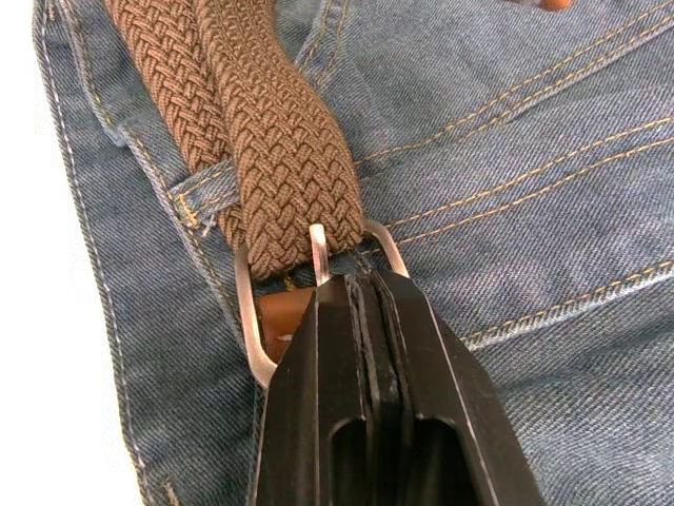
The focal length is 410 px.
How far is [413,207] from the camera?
0.419ft

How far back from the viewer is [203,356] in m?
0.116

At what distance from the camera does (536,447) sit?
96 millimetres

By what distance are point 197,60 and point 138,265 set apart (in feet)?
0.216

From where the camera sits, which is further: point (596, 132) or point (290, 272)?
point (596, 132)

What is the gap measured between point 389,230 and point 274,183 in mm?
42

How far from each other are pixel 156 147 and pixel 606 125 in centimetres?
14.5

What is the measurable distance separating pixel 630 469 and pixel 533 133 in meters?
0.098

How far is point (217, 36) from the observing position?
0.386ft

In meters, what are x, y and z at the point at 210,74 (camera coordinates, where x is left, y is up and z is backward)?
(0.036, 0.051, -0.120)

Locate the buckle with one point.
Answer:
(259, 328)

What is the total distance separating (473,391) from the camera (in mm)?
61

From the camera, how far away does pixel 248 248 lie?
106mm

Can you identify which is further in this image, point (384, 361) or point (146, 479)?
point (146, 479)

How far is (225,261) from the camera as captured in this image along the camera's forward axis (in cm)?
12.1

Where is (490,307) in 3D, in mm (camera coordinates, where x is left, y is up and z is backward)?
(-42, -15, -112)

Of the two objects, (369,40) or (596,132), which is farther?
(369,40)

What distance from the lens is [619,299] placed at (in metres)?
0.112
